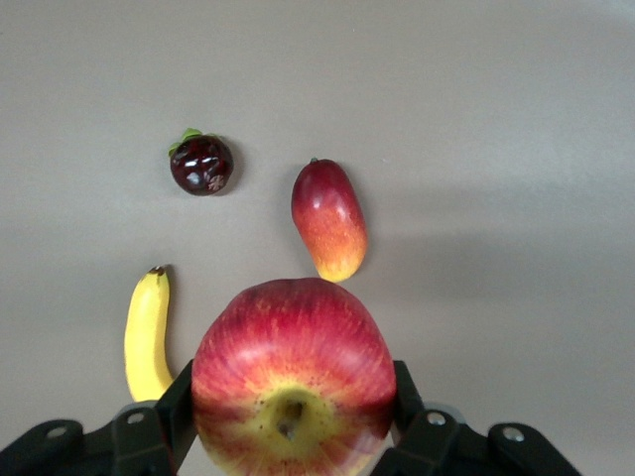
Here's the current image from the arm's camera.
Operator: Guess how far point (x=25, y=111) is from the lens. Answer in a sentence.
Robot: Point (x=25, y=111) lies at roughly 403 millimeters from the camera.
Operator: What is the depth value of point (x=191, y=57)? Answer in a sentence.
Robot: Point (x=191, y=57) appears at a camera distance of 395 millimeters.
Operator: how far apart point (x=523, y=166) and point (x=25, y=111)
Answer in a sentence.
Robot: The estimated distance from point (x=25, y=111) to point (x=523, y=166) is 531 millimeters.
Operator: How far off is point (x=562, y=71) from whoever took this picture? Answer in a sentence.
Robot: Point (x=562, y=71) sits 394 millimeters from the camera.
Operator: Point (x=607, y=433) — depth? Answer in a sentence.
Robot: The camera is separated from point (x=607, y=433) by 447 millimeters.
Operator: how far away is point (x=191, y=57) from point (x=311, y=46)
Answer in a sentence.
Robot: The estimated distance from point (x=191, y=57) to point (x=311, y=46) is 124 millimeters.
